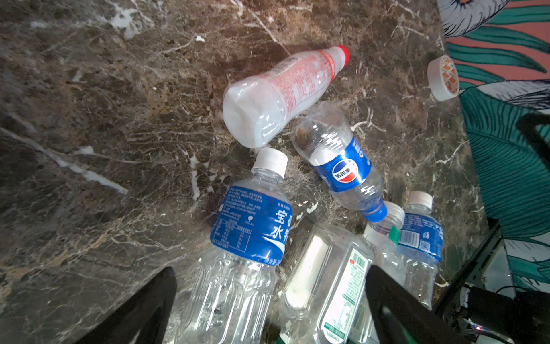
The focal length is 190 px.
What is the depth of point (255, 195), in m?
0.15
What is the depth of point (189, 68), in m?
0.19
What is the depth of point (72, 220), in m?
0.14
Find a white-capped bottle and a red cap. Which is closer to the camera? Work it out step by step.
White-capped bottle: pixel (226, 310), depth ≈ 13.5 cm
Red cap: pixel (344, 49), depth ≈ 26.3 cm
Compare the depths: 13.5 < 26.3
Closer to the camera: white-capped bottle
